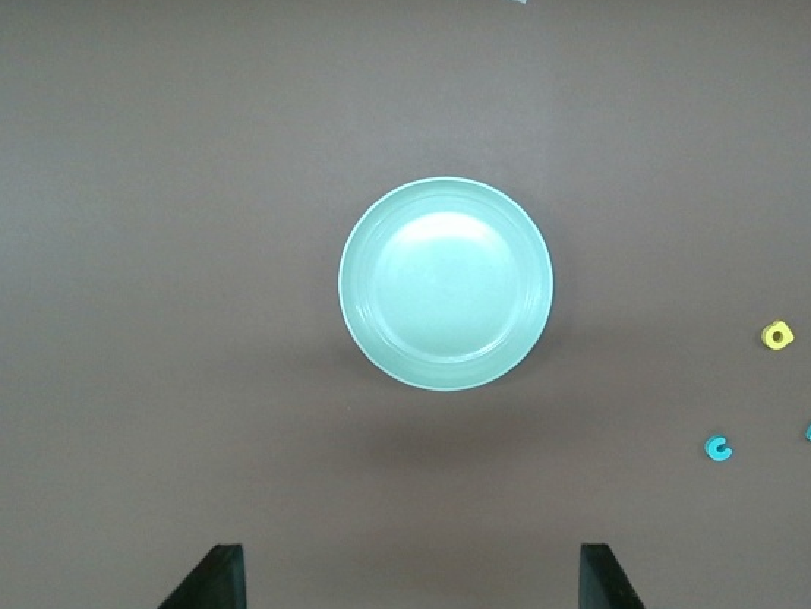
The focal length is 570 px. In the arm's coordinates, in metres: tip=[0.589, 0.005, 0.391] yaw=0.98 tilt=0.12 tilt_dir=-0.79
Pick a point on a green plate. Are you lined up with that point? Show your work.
Green plate: at (447, 268)
Spot straight below the gripper: (448, 321)
Error right in the image ≈ -0.001 m
Error up in the image ≈ 0.050 m
Image right, in the arm's axes = (cos(yaw), sin(yaw)) = (cos(0.98), sin(0.98)) = (0.557, 0.830)
Image up, in the arm's axes = (-sin(yaw), cos(yaw)) = (-0.830, 0.557)
Move = error right × image right + error up × image up = -0.001 × (0.557, 0.830) + 0.050 × (-0.830, 0.557) = (-0.042, 0.027) m
New position = tip + move = (0.589, 0.005) + (-0.042, 0.027) = (0.547, 0.032) m
Length of the move = √((-0.042)² + 0.027²) = 0.050 m
Lined up (within 0.02 m)? 0.050 ≥ 0.02, so no
